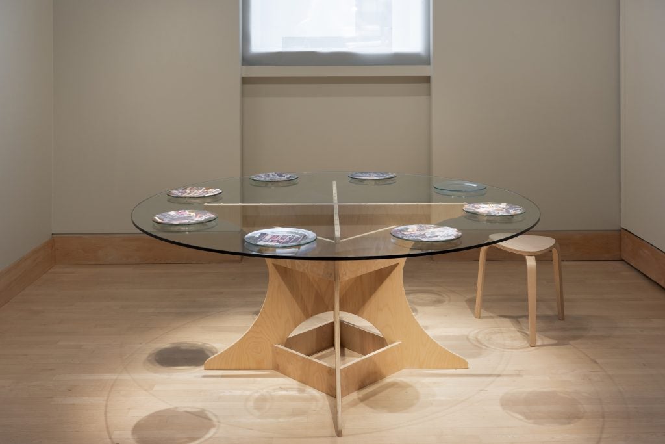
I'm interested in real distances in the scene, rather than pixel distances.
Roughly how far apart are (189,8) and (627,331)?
3.27 metres

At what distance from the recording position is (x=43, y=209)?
15.0 ft

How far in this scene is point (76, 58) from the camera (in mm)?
4629

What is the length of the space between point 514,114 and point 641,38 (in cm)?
88

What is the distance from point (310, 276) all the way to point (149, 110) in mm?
2326

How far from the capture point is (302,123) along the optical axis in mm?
4867

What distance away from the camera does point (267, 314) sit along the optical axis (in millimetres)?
2949

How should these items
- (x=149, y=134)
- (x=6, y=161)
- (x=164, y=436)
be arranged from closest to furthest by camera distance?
(x=164, y=436)
(x=6, y=161)
(x=149, y=134)

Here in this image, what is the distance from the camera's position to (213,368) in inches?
119

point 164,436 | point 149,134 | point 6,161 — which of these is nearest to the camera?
point 164,436

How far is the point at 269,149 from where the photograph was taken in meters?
4.90

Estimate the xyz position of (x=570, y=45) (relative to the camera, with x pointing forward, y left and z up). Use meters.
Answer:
(4.67, -1.57, 1.16)

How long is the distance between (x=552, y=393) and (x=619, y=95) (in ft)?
8.69

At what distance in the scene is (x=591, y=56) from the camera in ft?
15.4

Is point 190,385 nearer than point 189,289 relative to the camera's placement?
Yes

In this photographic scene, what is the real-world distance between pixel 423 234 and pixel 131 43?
124 inches

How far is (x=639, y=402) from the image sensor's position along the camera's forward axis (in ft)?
8.77

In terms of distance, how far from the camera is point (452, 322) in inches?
140

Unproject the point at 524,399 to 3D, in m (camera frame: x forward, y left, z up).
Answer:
(2.71, -0.73, -0.68)

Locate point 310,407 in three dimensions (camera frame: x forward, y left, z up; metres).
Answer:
(2.66, 0.08, -0.70)

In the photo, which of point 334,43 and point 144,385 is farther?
point 334,43

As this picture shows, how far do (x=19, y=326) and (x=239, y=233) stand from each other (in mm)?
1809

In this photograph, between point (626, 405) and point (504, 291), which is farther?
point (504, 291)
